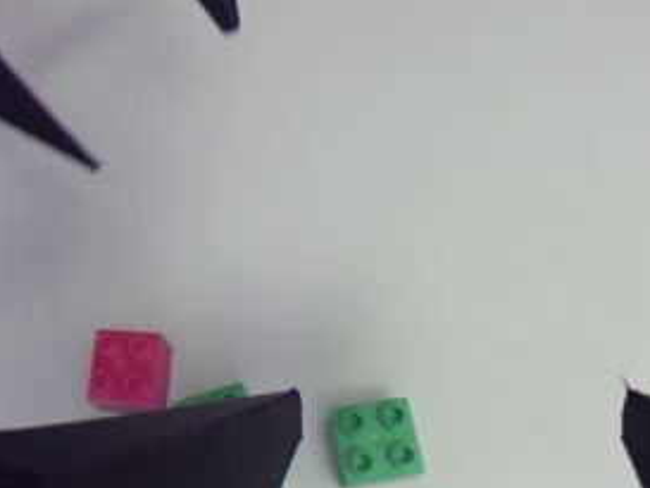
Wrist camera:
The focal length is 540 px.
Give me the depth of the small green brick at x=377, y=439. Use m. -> 0.20 metres
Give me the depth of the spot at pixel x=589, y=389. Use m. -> 0.22 metres
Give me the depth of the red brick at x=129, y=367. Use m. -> 0.21 metres
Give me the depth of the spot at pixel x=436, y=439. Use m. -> 0.21 metres
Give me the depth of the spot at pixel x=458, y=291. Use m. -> 0.25 metres
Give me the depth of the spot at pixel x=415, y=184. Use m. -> 0.28 metres
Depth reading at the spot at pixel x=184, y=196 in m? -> 0.28 metres
